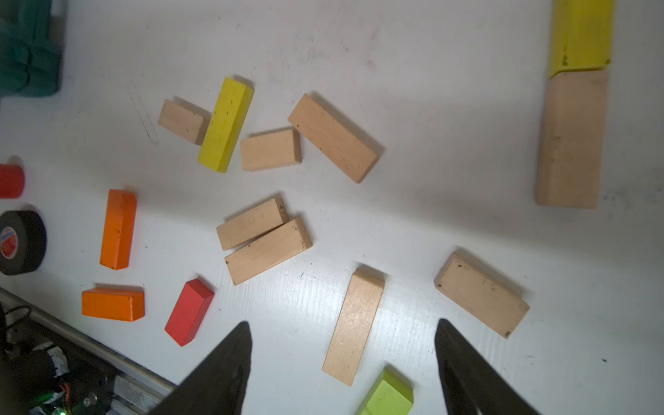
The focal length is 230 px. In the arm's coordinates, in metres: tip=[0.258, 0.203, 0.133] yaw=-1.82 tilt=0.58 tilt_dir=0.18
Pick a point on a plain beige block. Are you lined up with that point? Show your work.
Plain beige block: pixel (363, 294)
Where the gripper would land: (371, 271)
Gap right in the picture ~ -0.006 m
Gap up in the picture ~ -0.017 m
Picture right, in the arm's axes = (cos(yaw), sin(yaw)) = (cos(-1.82), sin(-1.82)) = (-0.247, -0.969)
Picture up, in the arm's axes = (-sin(yaw), cos(yaw)) = (0.969, -0.247)
Move = gap right * picture right + gap up * picture up = -0.006 * (-0.247, -0.969) + (-0.017) * (0.969, -0.247) = (-0.015, 0.010) m
Goal = tip + move = (0.258, 0.203) + (-0.015, 0.010) = (0.243, 0.213) m
Distance to move = sqrt((-0.015)**2 + 0.010**2) = 0.018 m
Lined up (within 0.02 m)? 0.018 < 0.02, so yes
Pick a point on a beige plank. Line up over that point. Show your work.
Beige plank: pixel (344, 149)
Where the gripper would land: (371, 271)
Gap right in the picture ~ -0.022 m
Gap up in the picture ~ 0.104 m
Picture right, in the arm's axes = (cos(yaw), sin(yaw)) = (cos(-1.82), sin(-1.82)) = (-0.247, -0.969)
Picture up, in the arm's axes = (-sin(yaw), cos(yaw)) = (0.969, -0.247)
Move = gap right * picture right + gap up * picture up = -0.022 * (-0.247, -0.969) + 0.104 * (0.969, -0.247) = (0.106, -0.004) m
Goal = tip + move = (0.258, 0.203) + (0.106, -0.004) = (0.364, 0.199) m
Distance to move = sqrt(0.106**2 + (-0.004)**2) = 0.106 m
Lined up already (within 0.02 m)? 0.106 >= 0.02, so no
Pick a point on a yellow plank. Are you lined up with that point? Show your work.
Yellow plank: pixel (236, 94)
Where the gripper would land: (371, 271)
Gap right in the picture ~ -0.137 m
Gap up in the picture ~ 0.164 m
Picture right, in the arm's axes = (cos(yaw), sin(yaw)) = (cos(-1.82), sin(-1.82)) = (-0.247, -0.969)
Picture up, in the arm's axes = (-sin(yaw), cos(yaw)) = (0.969, -0.247)
Move = gap right * picture right + gap up * picture up = -0.137 * (-0.247, -0.969) + 0.164 * (0.969, -0.247) = (0.193, 0.092) m
Goal = tip + move = (0.258, 0.203) + (0.193, 0.092) = (0.451, 0.295) m
Distance to move = sqrt(0.193**2 + 0.092**2) = 0.214 m
Lined up (within 0.02 m)? 0.214 >= 0.02, so no
